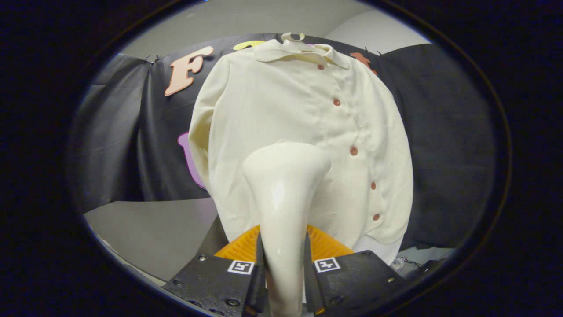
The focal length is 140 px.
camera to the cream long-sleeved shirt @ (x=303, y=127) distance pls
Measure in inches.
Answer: ~7.9 inches.
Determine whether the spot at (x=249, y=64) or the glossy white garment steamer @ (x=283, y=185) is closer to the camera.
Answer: The glossy white garment steamer @ (x=283, y=185).
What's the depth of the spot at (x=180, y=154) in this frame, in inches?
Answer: ~19.0 inches.
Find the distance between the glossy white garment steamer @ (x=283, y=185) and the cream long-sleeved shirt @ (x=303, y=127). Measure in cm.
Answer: ~11.6 centimeters.
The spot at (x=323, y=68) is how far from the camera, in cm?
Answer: ~20.9 centimeters.
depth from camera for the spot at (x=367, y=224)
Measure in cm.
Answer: ~20.7 centimeters.
